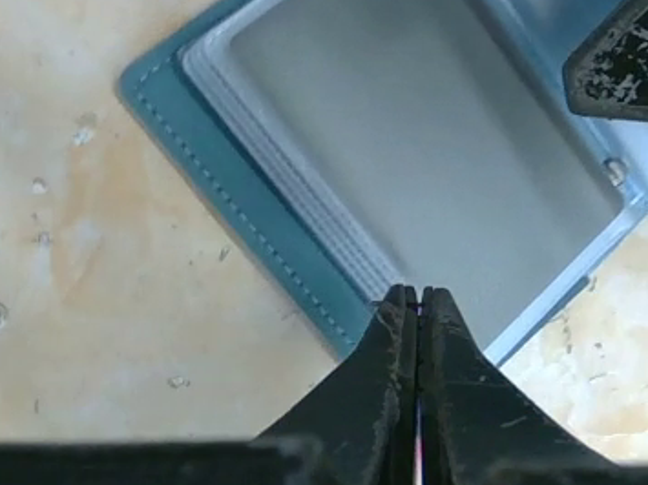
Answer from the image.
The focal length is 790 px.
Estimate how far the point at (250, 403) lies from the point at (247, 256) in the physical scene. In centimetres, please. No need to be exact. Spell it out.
Three centimetres
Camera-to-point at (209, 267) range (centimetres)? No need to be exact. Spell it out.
Seventeen centimetres
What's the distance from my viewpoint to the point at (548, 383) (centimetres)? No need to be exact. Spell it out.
Nineteen centimetres
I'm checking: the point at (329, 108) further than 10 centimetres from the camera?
Yes
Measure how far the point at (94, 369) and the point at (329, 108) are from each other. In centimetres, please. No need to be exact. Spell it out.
Seven centimetres
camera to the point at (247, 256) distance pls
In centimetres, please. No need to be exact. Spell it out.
Seventeen centimetres
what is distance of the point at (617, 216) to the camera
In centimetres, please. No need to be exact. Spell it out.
Nineteen centimetres
